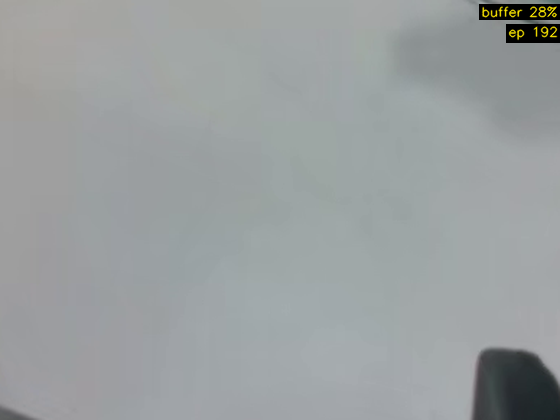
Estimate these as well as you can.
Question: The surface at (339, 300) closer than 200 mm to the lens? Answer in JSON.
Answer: {"answer": false}

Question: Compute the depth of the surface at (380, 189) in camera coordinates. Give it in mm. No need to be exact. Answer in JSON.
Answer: {"answer_mm": 356}

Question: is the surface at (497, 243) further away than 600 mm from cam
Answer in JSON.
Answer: {"answer": false}

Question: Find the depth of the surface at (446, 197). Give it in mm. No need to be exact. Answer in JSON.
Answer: {"answer_mm": 352}

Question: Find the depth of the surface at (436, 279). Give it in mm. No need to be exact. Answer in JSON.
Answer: {"answer_mm": 364}

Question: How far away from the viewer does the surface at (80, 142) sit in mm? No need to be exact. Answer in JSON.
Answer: {"answer_mm": 372}

